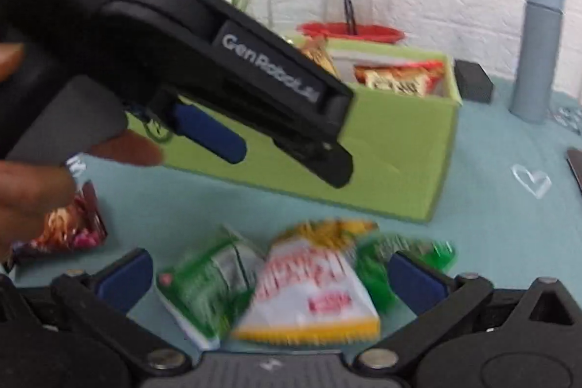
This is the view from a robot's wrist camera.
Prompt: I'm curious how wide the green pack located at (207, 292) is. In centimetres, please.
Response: Close to 3.9 cm.

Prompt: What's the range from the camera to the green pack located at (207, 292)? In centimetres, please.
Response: Its depth is about 15.9 cm.

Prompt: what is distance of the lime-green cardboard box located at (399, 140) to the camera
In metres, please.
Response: 0.220 m from the camera.

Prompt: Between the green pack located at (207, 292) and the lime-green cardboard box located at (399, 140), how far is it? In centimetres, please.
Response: They're about 14.5 cm apart.

